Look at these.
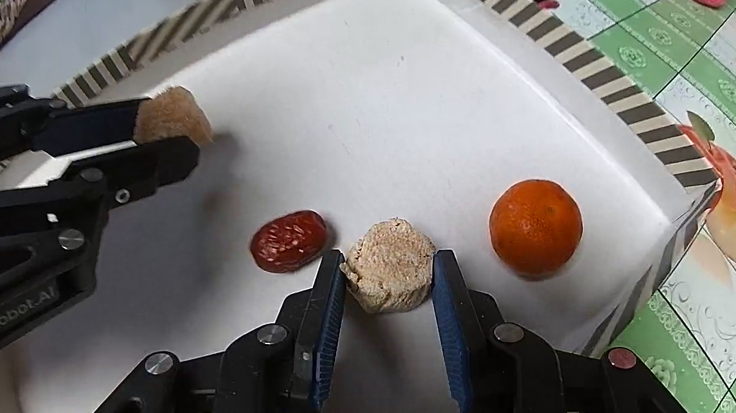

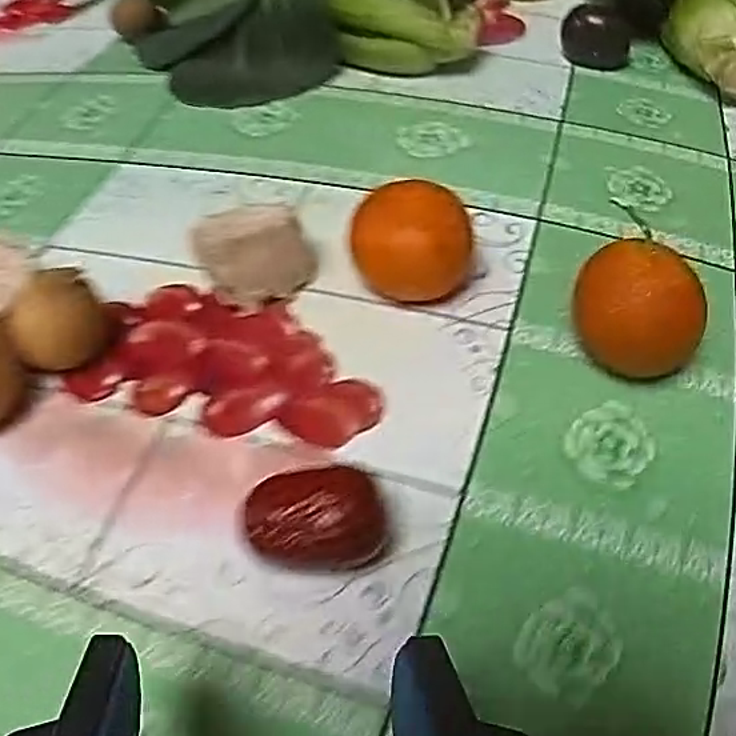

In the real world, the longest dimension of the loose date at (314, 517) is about 1 inch.
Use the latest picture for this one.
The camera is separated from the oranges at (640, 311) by 6 inches.
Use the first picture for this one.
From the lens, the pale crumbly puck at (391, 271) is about 5 inches away.
